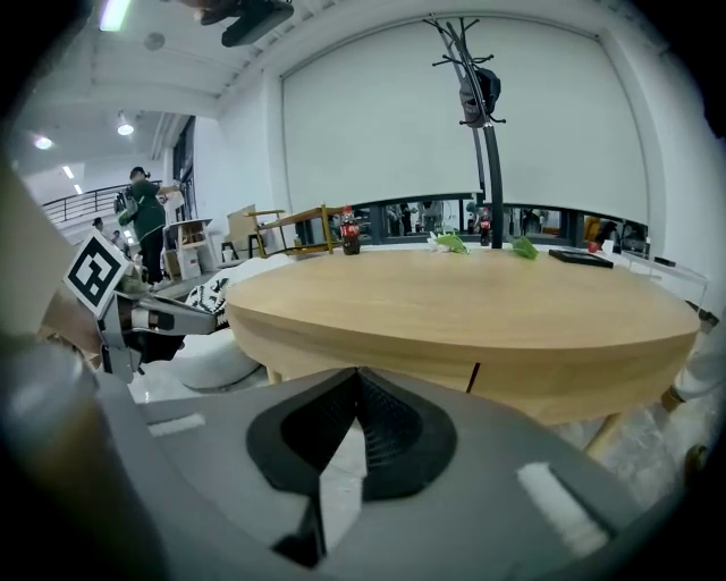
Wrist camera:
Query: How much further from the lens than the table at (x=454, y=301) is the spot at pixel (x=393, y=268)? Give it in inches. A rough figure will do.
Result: 7
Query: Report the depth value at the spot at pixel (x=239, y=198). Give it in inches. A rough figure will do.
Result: 65
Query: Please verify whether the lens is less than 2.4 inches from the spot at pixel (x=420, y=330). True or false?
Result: False.
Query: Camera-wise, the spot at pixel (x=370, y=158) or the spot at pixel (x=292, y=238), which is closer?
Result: spot at pixel (x=370, y=158)
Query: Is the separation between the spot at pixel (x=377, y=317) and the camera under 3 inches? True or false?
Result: False.
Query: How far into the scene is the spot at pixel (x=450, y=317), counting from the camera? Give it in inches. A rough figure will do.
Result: 5
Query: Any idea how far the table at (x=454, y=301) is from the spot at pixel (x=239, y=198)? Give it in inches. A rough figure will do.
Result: 92
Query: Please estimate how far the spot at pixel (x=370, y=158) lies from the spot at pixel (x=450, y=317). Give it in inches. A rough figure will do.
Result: 56
